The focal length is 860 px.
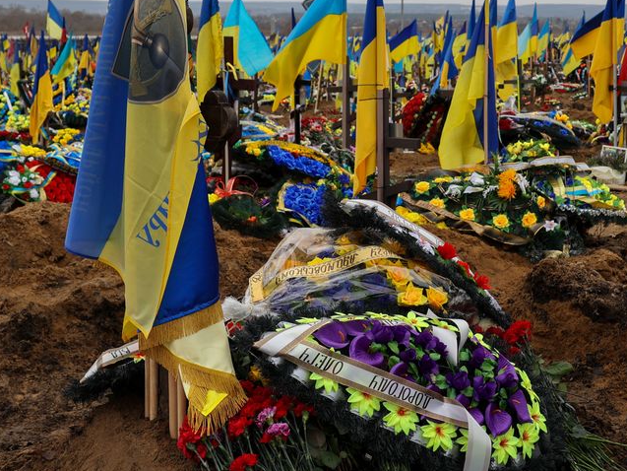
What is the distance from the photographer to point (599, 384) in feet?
18.2

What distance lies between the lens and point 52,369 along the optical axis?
19.2 feet

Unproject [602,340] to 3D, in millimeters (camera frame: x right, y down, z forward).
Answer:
(2049, 737, 6127)

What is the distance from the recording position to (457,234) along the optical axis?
29.8 ft

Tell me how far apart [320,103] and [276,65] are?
87.5 feet

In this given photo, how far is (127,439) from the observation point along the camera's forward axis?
3972 mm

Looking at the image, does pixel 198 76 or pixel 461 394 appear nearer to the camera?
pixel 461 394

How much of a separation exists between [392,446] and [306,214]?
6100mm

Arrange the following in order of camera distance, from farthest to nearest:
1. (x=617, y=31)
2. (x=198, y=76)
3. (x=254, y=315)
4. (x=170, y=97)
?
(x=617, y=31) > (x=198, y=76) > (x=254, y=315) > (x=170, y=97)

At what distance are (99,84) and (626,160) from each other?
12734 millimetres

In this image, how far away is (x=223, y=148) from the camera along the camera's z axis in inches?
375

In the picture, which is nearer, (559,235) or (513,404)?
(513,404)

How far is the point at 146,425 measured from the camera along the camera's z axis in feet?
13.1

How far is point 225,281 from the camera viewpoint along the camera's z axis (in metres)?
7.47

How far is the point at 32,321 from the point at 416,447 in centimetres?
372

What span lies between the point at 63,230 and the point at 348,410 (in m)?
6.10

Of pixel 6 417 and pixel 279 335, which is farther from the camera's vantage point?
pixel 6 417

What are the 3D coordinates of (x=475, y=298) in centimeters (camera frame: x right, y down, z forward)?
(87, 33, 465)

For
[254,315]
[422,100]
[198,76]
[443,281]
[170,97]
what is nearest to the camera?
[170,97]

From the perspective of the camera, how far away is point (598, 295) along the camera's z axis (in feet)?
21.7

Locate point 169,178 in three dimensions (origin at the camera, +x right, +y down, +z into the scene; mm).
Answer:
(-565, -225, 3396)

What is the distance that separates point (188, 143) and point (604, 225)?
24.0ft

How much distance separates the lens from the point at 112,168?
11.3ft
